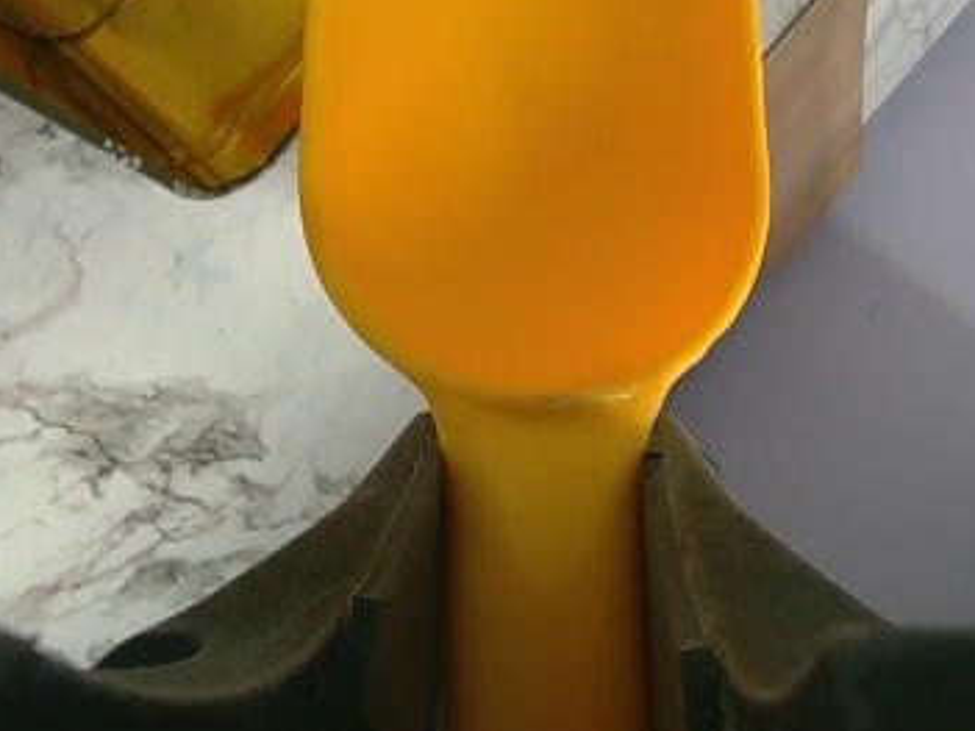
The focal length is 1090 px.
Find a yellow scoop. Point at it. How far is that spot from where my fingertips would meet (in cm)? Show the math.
Where the fingertips would meet: at (557, 434), depth: about 14.9 cm
Yellow scoop: at (531, 109), depth: about 13.1 cm
Ahead = object depth - fingertip depth = 13.1 - 14.9 = -1.8 cm
Right of the fingertips: about -0.2 cm
Down from the fingertips: about -4.1 cm
Straight-line distance = sqrt(ahead^2 + right^2 + down^2) = sqrt((-1.8)^2 + (-0.2)^2 + (-4.1)^2) = 4.5 cm
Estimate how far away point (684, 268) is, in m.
0.127
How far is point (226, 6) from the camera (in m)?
0.191
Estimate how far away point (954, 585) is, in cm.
63.1
